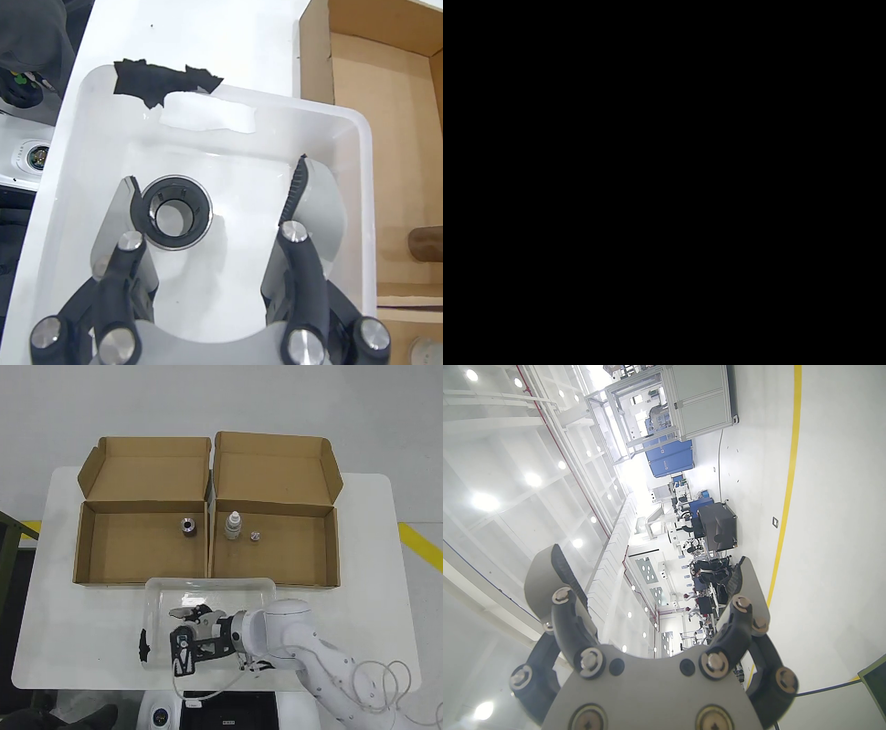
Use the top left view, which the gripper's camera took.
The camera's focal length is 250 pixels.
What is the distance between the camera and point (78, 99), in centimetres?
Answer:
14.4 centimetres
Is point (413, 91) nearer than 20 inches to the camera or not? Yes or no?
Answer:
yes
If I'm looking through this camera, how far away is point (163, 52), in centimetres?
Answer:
27.2 centimetres
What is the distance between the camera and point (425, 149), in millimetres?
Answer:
301 millimetres
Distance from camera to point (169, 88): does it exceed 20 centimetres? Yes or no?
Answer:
no
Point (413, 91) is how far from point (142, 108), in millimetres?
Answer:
348 millimetres
